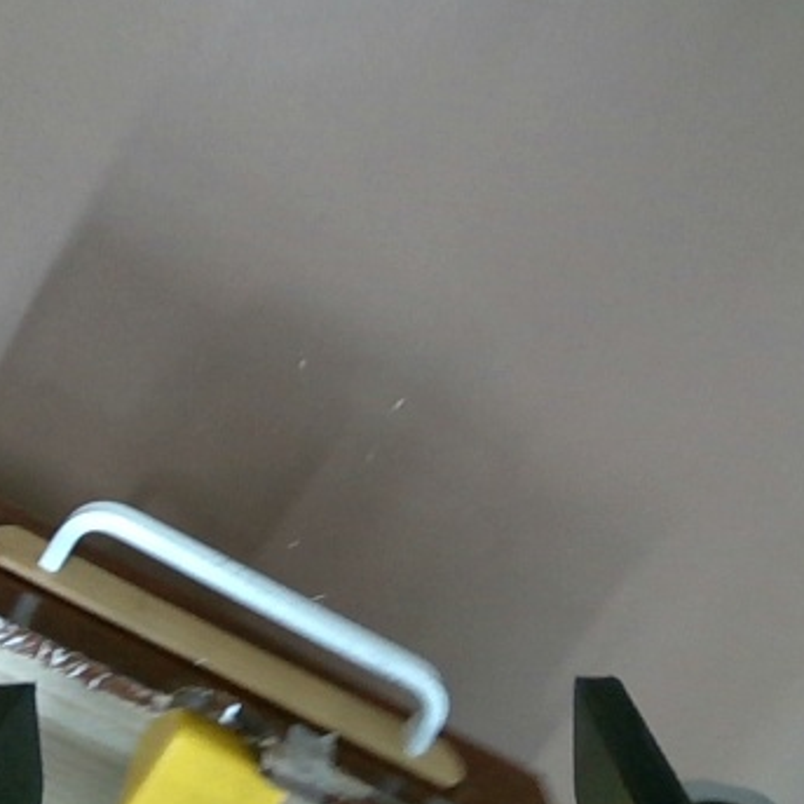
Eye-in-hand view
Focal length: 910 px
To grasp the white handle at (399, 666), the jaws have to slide right.
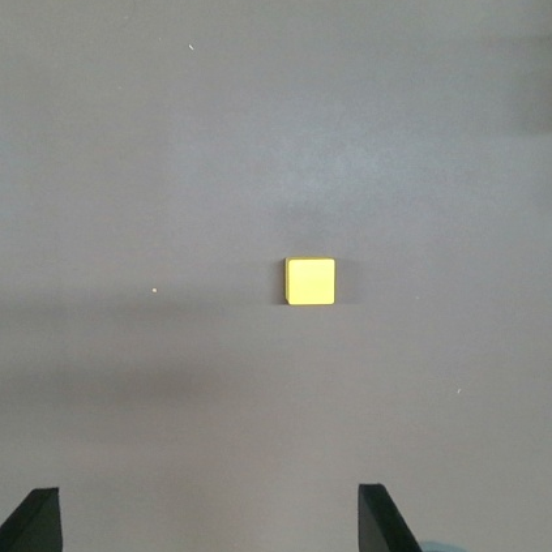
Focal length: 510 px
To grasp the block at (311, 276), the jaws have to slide right.
